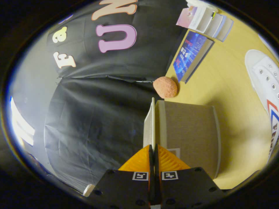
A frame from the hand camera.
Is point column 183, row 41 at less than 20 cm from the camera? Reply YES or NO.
NO
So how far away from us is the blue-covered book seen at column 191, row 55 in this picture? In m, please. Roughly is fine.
0.29 m
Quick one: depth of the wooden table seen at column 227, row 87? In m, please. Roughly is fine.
0.17 m
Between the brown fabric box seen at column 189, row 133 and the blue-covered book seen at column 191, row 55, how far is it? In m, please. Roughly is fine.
0.34 m
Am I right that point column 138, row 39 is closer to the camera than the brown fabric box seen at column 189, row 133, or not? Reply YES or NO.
NO
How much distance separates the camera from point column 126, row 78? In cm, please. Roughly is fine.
90 cm
